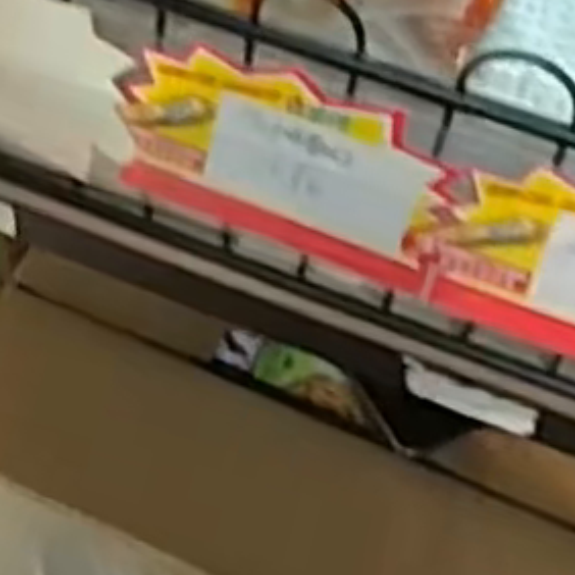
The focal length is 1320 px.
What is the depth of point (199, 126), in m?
0.394
